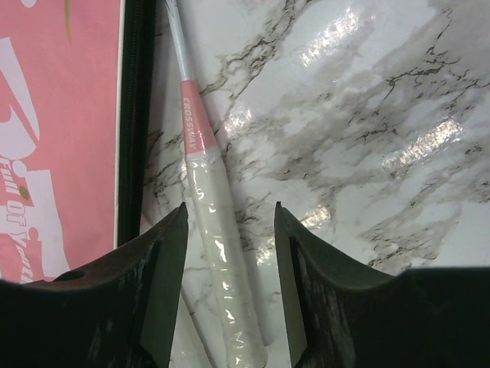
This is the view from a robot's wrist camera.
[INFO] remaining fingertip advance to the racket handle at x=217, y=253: 1.8cm
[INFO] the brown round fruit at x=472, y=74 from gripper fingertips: no brown round fruit in this image
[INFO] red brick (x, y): not in frame
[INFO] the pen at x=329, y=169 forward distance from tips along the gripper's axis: can't see any pen
